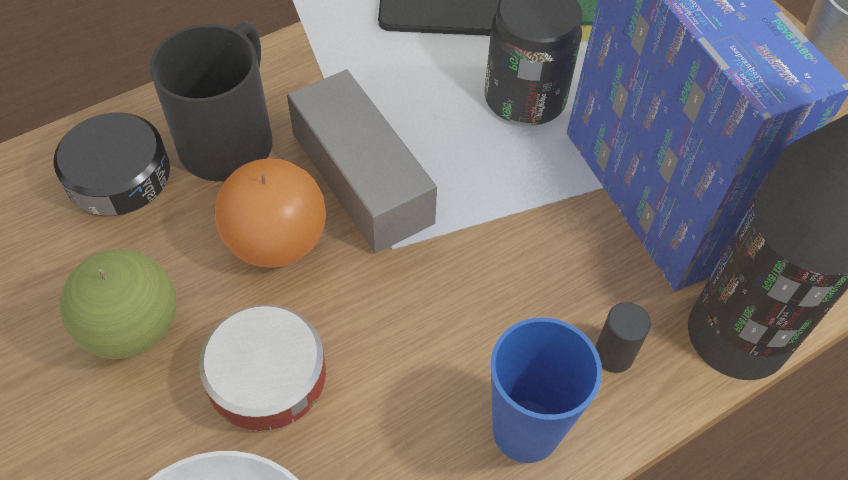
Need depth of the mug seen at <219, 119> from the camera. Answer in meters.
about 0.670 m
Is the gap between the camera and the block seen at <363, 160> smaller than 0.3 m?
no
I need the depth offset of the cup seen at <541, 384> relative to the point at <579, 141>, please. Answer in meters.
about -0.140 m
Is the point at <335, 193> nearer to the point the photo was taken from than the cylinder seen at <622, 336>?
no
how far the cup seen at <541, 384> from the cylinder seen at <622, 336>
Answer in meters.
about 0.064 m
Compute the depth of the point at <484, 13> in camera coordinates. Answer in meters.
about 0.833 m
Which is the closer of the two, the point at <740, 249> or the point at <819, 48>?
the point at <740, 249>
